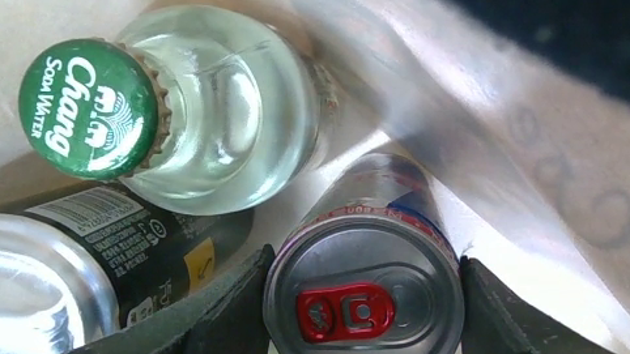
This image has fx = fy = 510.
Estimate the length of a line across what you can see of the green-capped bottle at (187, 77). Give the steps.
Physical size: about 5.8 cm
Opposite edges: (145, 197), (213, 6)
Size in the image = sqrt((213 - 145)^2 + (197 - 6)^2) = 203 px
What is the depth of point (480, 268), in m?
0.131
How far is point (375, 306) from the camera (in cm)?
12.6
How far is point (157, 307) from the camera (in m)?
0.154
